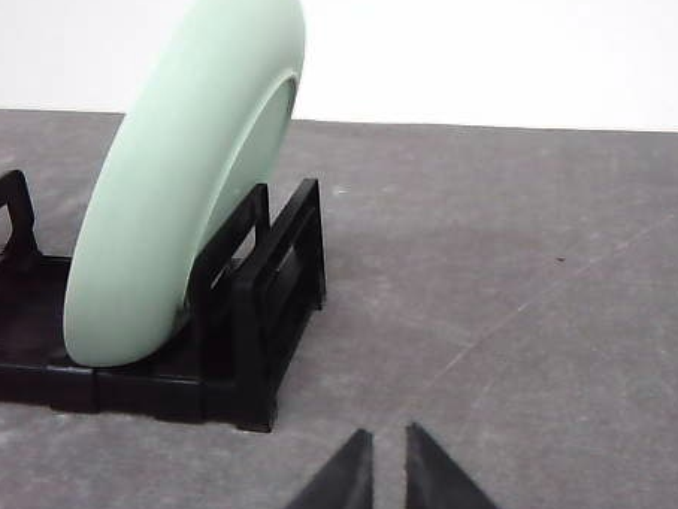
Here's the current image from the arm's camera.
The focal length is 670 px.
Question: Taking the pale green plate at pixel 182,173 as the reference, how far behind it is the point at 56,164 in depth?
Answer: 38.4 cm

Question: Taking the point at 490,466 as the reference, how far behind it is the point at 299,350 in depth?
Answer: 8.3 cm

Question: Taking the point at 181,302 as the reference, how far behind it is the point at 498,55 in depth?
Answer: 38.8 cm

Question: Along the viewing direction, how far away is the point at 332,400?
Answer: 32.5 cm

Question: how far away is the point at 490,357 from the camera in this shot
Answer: 35.1 cm

